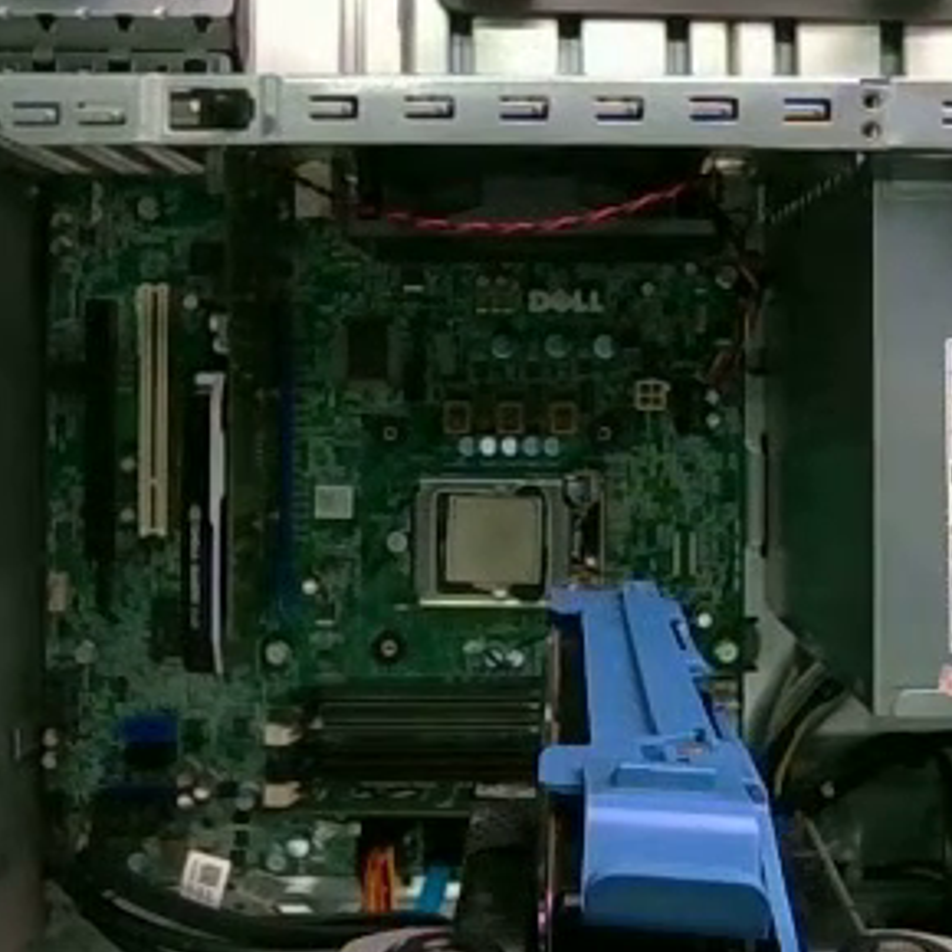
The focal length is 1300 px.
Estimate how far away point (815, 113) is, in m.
0.302
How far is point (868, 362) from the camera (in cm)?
32.4
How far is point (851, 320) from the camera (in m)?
0.340
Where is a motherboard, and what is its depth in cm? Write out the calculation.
Pixel: (343, 448)
Opposite edges: (50, 538), (743, 538)
Size in pixels = 743 - 50 = 693 px
Physical size ~ 24.0 cm
Distance = focal length * physical size / size in pixels = 1300 * 24.0 / 693 = 45.0 cm
